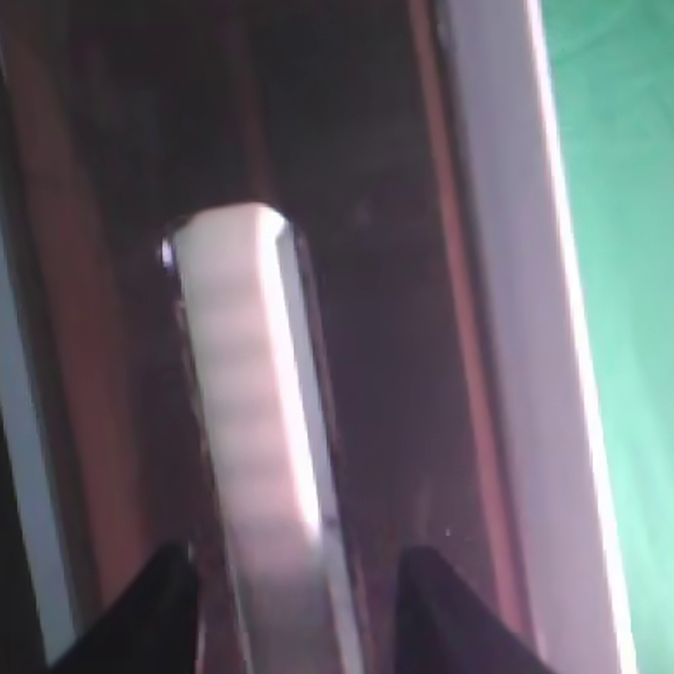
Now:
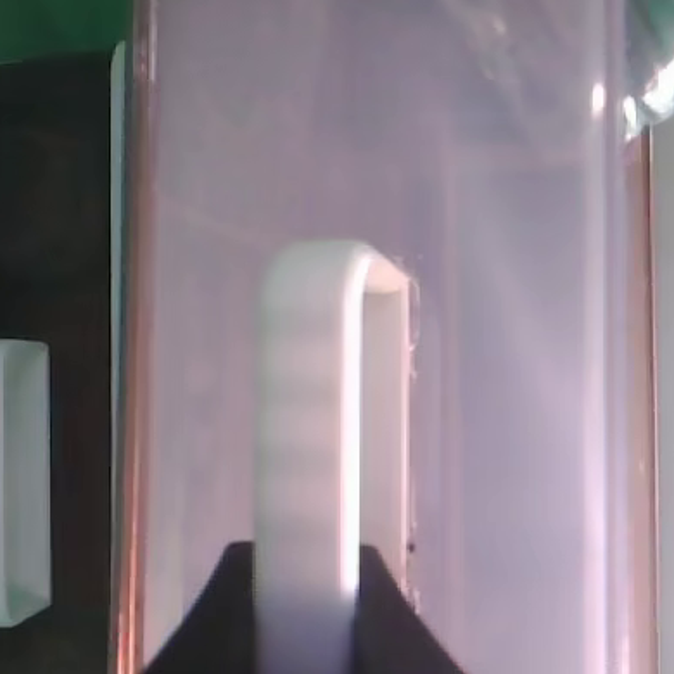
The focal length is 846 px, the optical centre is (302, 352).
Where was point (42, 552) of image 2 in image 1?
out of view
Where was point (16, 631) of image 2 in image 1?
out of view
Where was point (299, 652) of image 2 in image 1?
moved
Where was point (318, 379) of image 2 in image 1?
moved
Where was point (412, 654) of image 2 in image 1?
on the gripper
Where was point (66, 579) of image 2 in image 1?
out of view
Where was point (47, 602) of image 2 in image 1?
out of view
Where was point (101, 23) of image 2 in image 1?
out of view
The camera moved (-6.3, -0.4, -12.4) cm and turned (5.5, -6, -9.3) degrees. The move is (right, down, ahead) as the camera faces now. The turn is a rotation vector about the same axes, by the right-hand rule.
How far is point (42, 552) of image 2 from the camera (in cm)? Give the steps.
Same point in image 1: out of view, so can't triangulate
Depth by eye ≈ 30.5 cm
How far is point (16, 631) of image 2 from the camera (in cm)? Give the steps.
Same point in image 1: out of view, so can't triangulate
Depth by eye ≈ 31.2 cm
